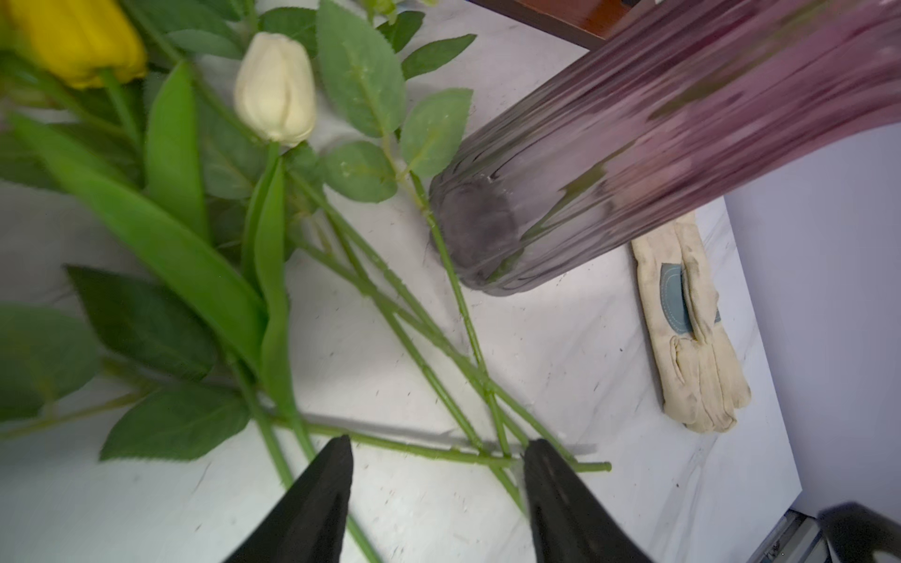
<question>how should u move the fingers to reach the green stem located at (x=114, y=88) (side, height, depth)
Answer in inches. Just the number. Count left and up and forward as positive.</question>
<answer>+5.3, +3.7, +3.4</answer>
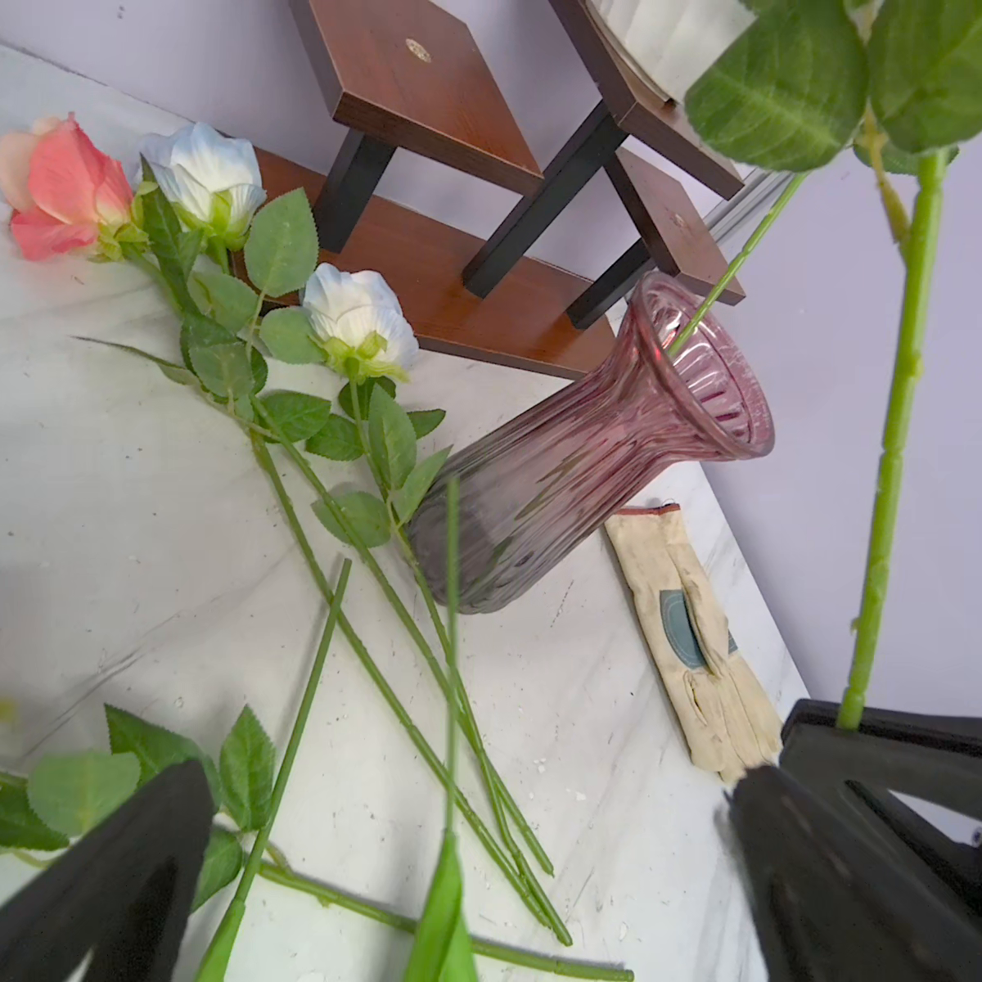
<question>how should u move the fingers to reach the green stem located at (x=931, y=168) (side, height, depth)
Answer in inches. Just the number. Use signs: + is left and up and forward.</question>
<answer>-2.9, +3.6, +1.6</answer>
